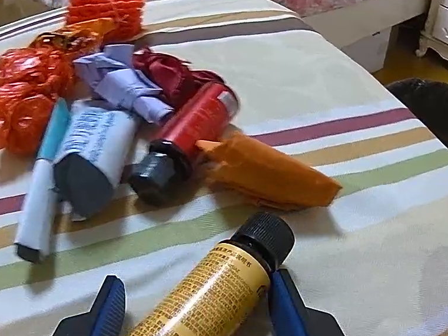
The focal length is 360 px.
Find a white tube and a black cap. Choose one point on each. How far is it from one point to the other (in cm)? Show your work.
White tube: at (91, 158), depth: about 13.6 cm
Black cap: at (266, 238), depth: about 11.5 cm
Offset in the image plane: about 6.9 cm
Depth offset = 13.6 - 11.5 = 2.1 cm
Distance = sqrt(offset in the image plane^2 + depth offset^2) = sqrt(6.9^2 + 2.1^2) = 7.2 cm
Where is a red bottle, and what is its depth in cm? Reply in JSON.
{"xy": [185, 140], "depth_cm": 15.5}
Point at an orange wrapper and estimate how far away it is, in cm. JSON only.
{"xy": [274, 179], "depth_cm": 13.7}
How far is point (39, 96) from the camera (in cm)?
17.6
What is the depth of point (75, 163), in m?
0.133
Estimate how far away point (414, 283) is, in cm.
12.6
